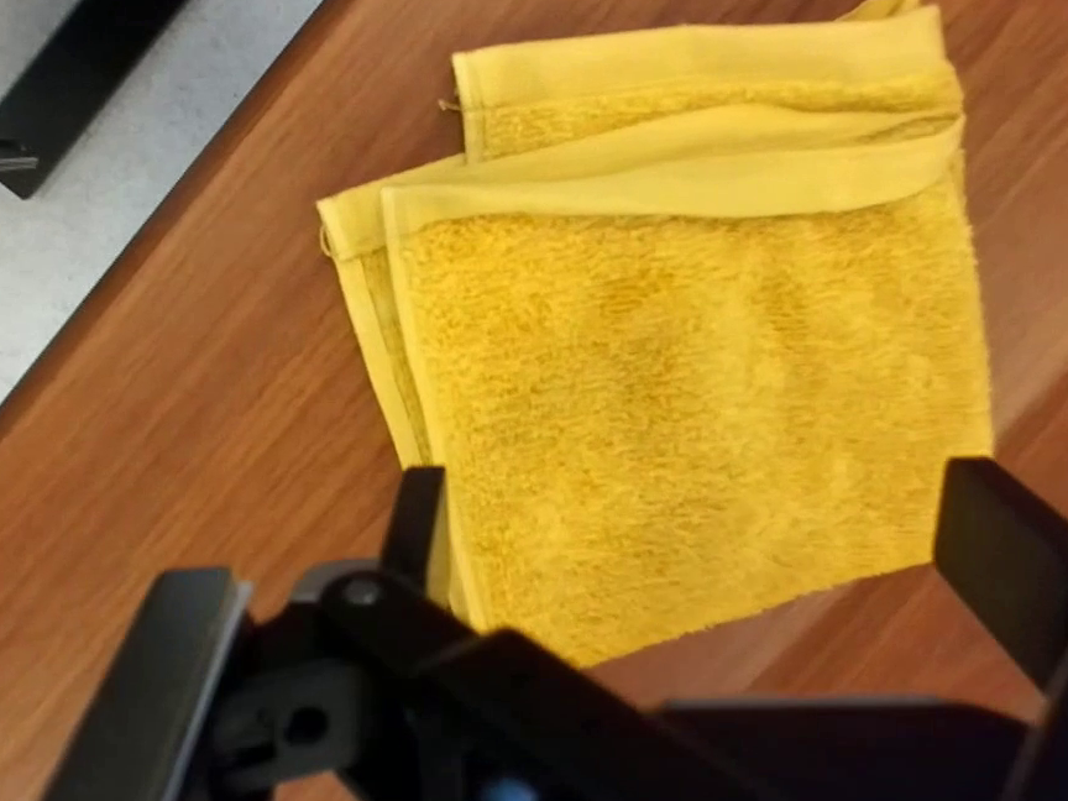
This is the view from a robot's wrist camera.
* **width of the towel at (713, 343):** 18.4 centimetres
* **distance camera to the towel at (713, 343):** 27.2 centimetres
